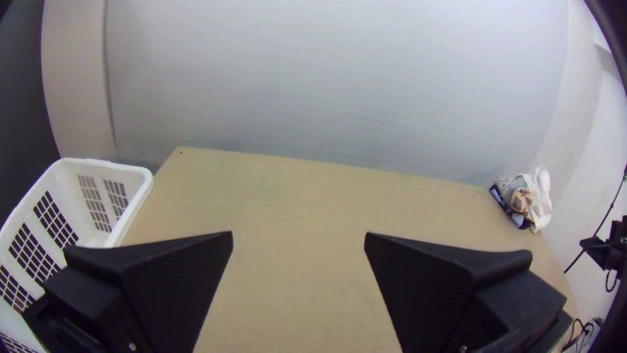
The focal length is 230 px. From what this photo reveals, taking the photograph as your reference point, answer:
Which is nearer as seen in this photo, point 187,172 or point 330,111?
point 187,172

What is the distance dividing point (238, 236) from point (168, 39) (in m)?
0.57

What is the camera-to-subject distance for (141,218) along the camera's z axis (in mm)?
314

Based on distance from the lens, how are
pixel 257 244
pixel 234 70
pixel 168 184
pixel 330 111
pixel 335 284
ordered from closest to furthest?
1. pixel 335 284
2. pixel 257 244
3. pixel 168 184
4. pixel 234 70
5. pixel 330 111

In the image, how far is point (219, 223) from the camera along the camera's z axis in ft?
1.13

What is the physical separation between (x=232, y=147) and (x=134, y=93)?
0.39 m

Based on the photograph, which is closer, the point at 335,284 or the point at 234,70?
the point at 335,284

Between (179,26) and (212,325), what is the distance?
672mm

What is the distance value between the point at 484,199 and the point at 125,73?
1.21m

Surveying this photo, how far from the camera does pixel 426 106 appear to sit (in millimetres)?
567

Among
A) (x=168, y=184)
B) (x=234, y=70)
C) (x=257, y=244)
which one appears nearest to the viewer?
(x=257, y=244)

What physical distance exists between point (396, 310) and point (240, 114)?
0.61 m

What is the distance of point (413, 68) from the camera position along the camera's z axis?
50.7cm

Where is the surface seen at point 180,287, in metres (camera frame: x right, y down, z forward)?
(-0.039, 0.035, 0.061)

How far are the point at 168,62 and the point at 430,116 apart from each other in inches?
31.19

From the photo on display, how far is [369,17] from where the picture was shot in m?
0.44

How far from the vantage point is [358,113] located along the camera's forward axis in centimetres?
59.5

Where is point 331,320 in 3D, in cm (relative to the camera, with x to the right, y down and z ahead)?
(4.3, 17.6, 24.3)

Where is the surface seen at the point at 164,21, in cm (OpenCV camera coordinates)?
(-37.2, -44.5, 42.6)

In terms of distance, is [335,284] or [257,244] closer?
[335,284]

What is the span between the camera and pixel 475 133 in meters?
0.60

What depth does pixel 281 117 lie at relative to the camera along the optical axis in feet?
2.00

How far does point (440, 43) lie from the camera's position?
452 mm
